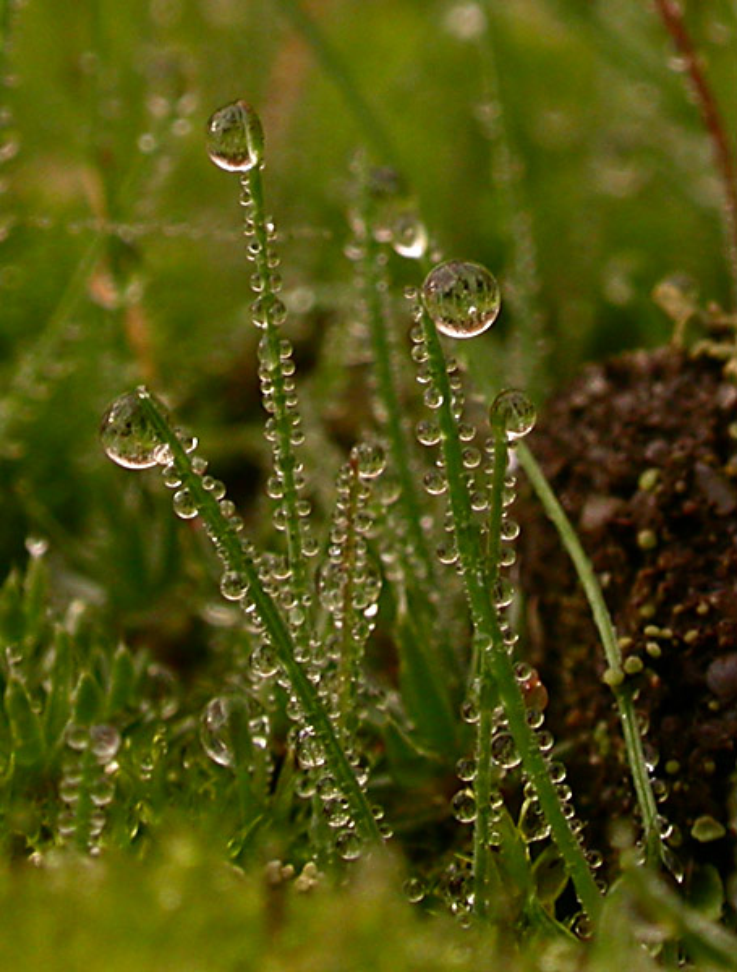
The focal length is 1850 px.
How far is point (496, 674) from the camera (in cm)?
4.5
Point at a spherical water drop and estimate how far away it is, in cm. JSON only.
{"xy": [130, 433], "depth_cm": 4.6}
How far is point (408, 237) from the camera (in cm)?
6.2
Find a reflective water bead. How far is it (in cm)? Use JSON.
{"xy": [460, 298], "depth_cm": 4.6}
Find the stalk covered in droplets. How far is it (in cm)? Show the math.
Location: (477, 566)
Edges: (433, 274), (588, 911)
Size in pixels = √((588 - 433)² + (911 - 274)²) = 656 px
Physical size ≈ 1.6 cm
Depth = focal length · physical size / size in pixels = 1850 · 1.6 / 656 = 4.5 cm
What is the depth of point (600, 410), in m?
0.059
